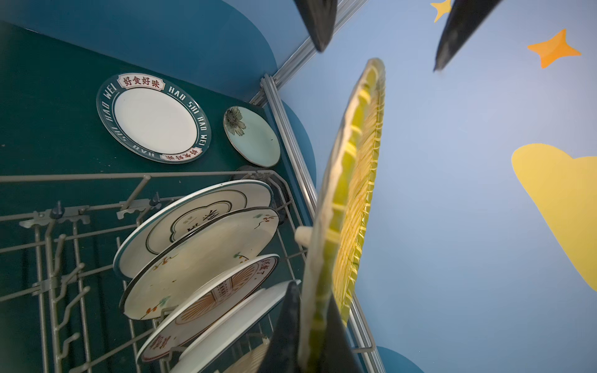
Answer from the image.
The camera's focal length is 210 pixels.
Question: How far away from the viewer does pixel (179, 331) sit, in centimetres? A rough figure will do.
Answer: roughly 23 centimetres

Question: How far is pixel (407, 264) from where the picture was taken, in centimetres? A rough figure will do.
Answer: roughly 50 centimetres

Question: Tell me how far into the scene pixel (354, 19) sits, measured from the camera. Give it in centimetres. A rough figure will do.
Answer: roughly 58 centimetres

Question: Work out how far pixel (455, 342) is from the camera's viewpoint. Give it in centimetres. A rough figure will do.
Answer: roughly 45 centimetres

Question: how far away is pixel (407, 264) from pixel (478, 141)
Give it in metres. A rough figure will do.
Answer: roughly 0.29 metres

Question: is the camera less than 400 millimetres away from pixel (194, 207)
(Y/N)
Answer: Y

